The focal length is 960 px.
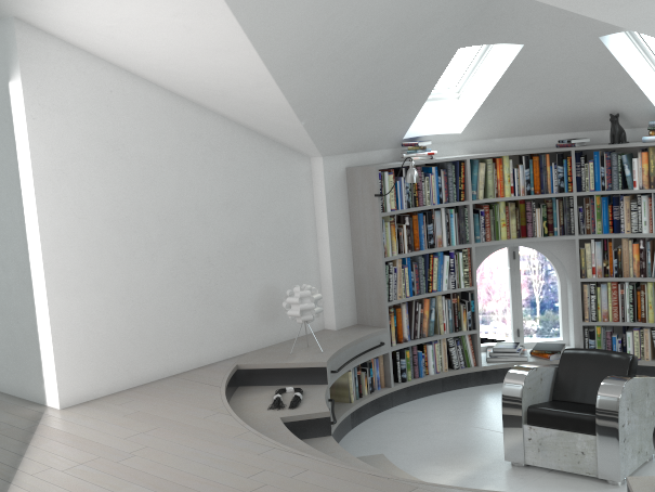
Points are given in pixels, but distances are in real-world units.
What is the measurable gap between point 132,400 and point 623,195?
458 centimetres

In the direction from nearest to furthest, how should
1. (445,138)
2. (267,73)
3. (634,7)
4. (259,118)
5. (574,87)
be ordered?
(634,7)
(267,73)
(259,118)
(574,87)
(445,138)

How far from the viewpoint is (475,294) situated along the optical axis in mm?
8570

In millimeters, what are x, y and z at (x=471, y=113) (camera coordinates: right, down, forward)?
(1244, -1149, 8393)

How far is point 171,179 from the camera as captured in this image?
7.02m

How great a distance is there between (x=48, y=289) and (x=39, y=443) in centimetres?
109

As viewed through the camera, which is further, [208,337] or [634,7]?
[208,337]

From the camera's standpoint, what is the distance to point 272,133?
299 inches

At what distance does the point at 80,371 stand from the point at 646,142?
498 centimetres

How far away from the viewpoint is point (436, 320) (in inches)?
336

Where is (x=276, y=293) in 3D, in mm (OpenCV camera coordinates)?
(-418, 385, 7834)

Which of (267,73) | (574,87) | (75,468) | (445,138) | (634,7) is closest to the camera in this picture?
(634,7)

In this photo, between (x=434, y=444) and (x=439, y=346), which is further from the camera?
(x=439, y=346)

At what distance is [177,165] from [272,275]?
130cm

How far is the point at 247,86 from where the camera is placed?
6528 mm

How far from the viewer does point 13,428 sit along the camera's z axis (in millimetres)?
6052

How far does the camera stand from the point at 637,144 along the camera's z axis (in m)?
8.21

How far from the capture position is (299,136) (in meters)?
7.49

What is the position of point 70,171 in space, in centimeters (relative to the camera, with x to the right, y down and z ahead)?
(-173, -50, 640)

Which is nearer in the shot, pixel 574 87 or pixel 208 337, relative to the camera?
pixel 208 337

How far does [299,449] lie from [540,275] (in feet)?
68.0

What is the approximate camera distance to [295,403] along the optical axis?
6669 mm

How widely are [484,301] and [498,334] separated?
3.39 feet
